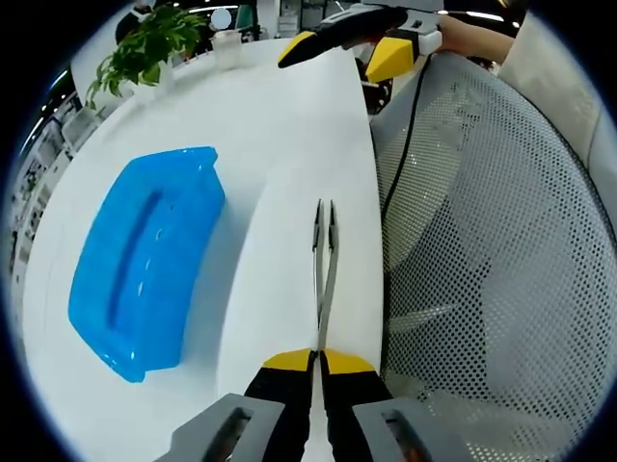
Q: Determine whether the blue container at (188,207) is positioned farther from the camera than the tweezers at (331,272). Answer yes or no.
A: No
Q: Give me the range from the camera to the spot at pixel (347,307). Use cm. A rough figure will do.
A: 14
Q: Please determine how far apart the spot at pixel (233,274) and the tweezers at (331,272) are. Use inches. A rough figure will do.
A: 3
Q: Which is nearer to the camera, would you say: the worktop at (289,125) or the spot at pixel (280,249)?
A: spot at pixel (280,249)
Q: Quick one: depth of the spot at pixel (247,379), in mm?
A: 112
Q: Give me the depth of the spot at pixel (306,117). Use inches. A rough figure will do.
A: 9
